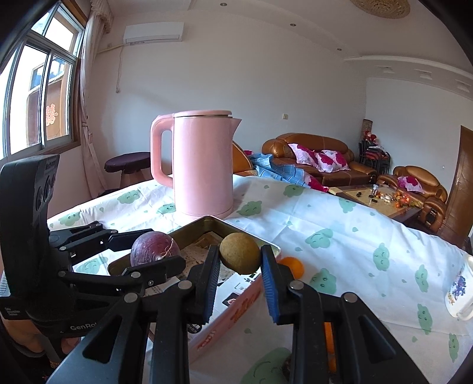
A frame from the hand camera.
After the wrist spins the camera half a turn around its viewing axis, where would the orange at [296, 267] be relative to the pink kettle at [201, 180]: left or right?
left
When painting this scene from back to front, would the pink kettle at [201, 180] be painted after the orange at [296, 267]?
no
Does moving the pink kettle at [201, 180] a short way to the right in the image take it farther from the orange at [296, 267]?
no
